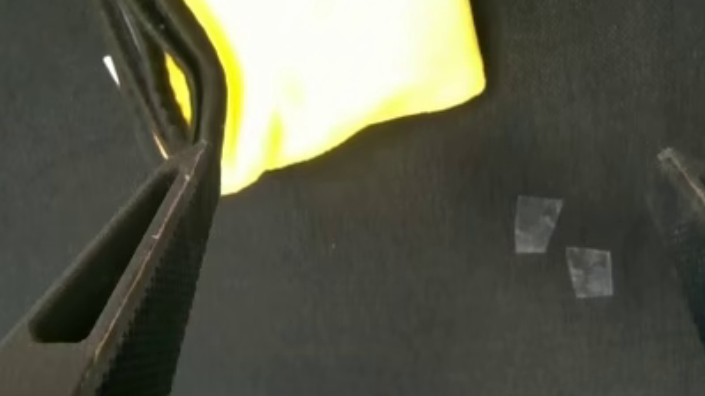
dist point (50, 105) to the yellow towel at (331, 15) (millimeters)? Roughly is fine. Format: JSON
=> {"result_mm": 170}
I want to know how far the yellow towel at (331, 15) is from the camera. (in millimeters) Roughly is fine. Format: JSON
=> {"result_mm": 213}
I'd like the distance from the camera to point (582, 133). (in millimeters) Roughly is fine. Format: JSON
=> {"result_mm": 254}
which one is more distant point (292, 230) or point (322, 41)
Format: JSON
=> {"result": "point (292, 230)"}
